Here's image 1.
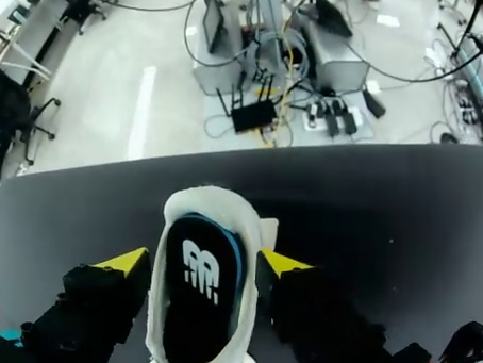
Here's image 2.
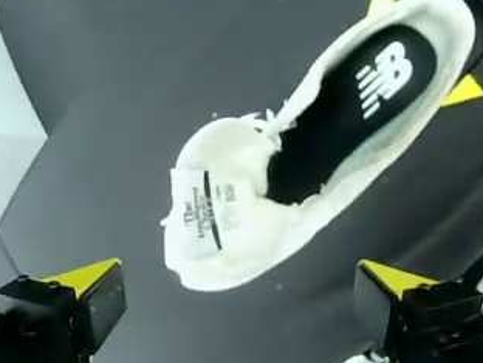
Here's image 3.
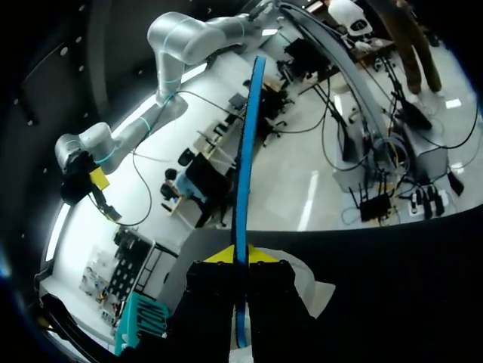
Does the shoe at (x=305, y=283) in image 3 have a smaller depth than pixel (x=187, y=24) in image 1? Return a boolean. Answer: True
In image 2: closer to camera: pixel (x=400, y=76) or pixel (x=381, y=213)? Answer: pixel (x=400, y=76)
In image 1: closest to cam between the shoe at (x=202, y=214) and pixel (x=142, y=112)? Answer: shoe at (x=202, y=214)
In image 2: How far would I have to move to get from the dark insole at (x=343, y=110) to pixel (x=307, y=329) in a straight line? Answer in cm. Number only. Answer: 20
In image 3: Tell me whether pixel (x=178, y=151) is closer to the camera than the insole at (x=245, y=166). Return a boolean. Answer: False
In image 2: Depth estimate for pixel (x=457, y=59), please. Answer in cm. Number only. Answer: 16
